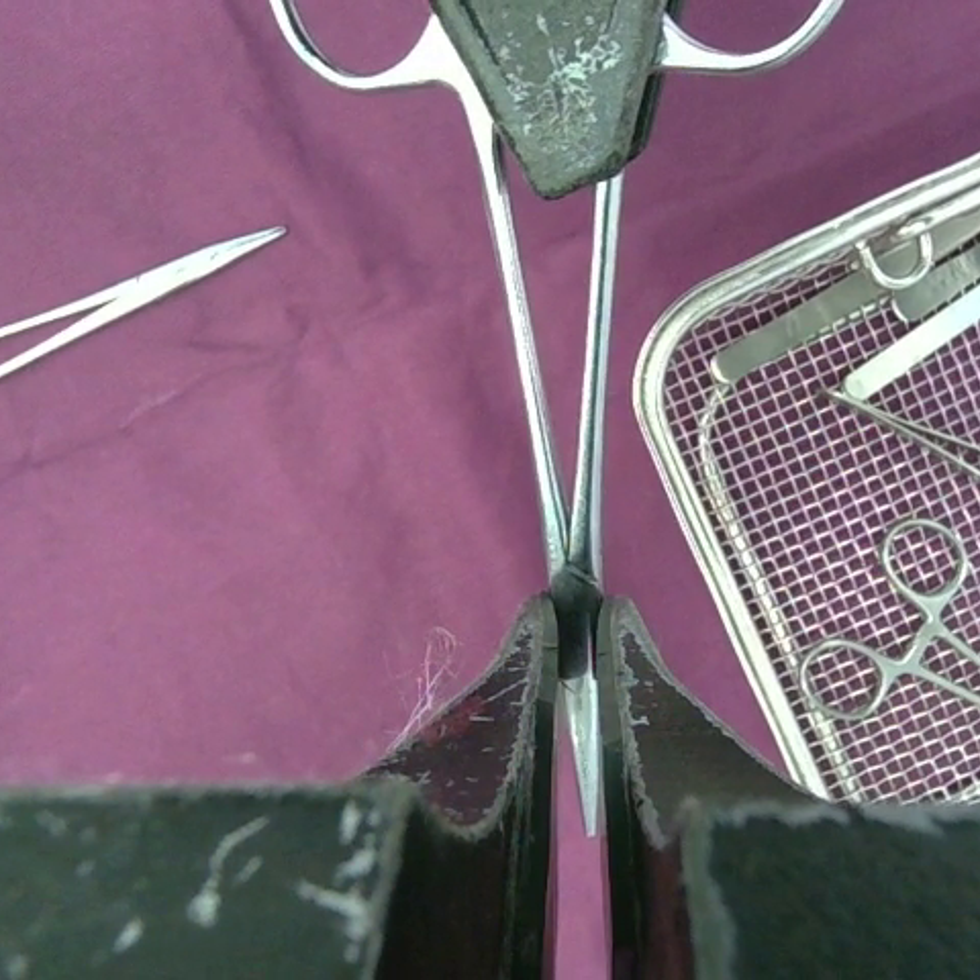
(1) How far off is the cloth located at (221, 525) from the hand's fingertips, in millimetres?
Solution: 160 millimeters.
